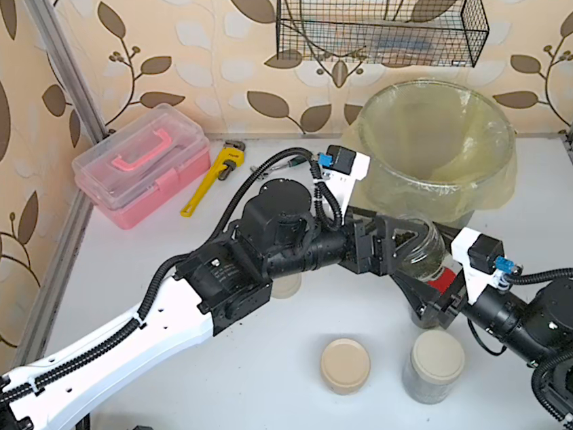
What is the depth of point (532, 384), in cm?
54.9
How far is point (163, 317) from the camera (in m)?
0.48
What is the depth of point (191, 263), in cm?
52.7
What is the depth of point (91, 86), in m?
1.16
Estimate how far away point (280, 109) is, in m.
1.21
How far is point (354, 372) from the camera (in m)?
0.80
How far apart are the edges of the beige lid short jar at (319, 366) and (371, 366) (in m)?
0.09
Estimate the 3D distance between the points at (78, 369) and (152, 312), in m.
0.08
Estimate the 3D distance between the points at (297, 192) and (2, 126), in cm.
67.8
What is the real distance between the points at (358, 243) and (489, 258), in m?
0.14
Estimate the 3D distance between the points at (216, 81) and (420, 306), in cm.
73.7
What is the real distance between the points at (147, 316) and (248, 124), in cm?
81.0
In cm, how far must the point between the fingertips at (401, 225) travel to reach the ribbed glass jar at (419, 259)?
5.9
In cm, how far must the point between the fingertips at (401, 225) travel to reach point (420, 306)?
10.4
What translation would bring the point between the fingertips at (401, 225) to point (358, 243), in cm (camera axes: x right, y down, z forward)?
-6.6, 1.4, -8.6
